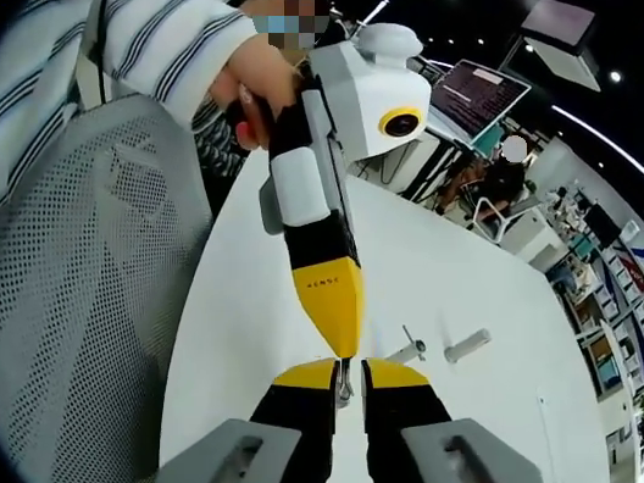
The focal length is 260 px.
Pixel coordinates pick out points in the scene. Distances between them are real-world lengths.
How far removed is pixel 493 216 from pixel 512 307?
171.2 centimetres

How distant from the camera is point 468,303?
0.394 metres

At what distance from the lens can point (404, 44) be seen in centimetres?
11.1

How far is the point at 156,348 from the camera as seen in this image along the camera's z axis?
18.9cm

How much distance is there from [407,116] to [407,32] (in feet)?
0.183

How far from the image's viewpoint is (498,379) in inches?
11.43

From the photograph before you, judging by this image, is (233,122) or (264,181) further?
(264,181)

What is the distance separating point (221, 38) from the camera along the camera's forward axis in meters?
0.112

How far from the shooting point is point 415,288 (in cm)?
35.8

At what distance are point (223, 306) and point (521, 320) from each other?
1.984 feet

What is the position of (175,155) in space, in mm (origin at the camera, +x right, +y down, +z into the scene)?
(-143, -83, 212)

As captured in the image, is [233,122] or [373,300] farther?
[373,300]

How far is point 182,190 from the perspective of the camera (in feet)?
0.771

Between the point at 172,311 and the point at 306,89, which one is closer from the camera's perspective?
the point at 306,89

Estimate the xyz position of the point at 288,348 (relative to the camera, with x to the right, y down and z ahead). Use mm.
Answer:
(-32, 98, 222)

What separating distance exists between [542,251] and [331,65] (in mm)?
3974

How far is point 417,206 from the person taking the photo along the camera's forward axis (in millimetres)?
568

